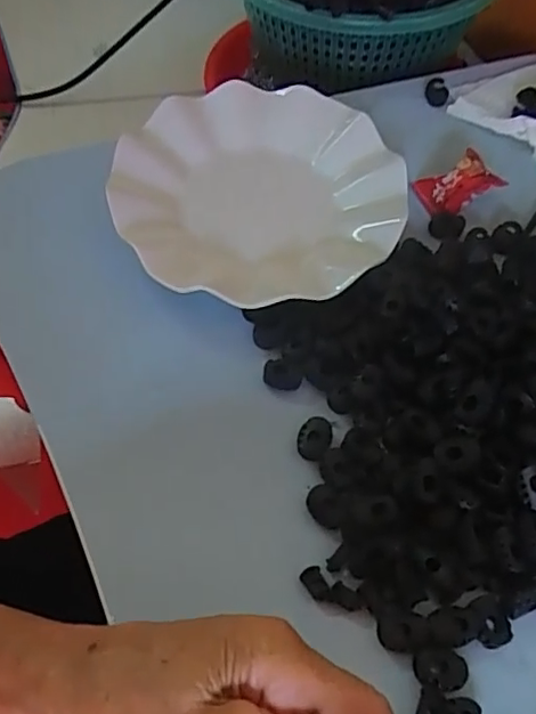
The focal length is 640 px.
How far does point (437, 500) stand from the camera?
0.293 metres

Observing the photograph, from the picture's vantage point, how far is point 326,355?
0.349 m

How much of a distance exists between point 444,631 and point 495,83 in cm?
39.2

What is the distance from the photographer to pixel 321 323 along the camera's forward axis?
359mm

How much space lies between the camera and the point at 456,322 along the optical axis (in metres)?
0.344

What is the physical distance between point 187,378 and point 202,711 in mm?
202

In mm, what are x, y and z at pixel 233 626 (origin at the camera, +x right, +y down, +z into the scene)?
(-13, 99, 231)

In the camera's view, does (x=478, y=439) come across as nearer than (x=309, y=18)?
Yes

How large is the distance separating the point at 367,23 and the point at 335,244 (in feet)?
0.613

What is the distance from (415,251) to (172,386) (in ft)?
0.555

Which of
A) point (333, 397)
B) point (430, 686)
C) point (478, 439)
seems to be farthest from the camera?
point (333, 397)

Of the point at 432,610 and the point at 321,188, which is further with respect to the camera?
the point at 321,188

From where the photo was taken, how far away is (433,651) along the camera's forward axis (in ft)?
0.888

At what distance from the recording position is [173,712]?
204 millimetres

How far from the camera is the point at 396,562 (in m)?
0.288

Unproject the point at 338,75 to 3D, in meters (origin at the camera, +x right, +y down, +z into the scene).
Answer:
(0.057, -0.228, 0.529)

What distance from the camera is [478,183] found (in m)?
0.410

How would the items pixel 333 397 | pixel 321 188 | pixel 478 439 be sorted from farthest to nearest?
pixel 321 188 > pixel 333 397 > pixel 478 439

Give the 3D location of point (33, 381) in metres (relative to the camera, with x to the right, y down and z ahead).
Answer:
(-0.154, 0.016, 0.415)

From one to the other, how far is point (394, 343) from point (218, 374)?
0.102 meters

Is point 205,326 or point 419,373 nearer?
point 419,373

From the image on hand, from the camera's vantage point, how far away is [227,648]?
0.219 metres

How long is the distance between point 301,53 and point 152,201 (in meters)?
0.205
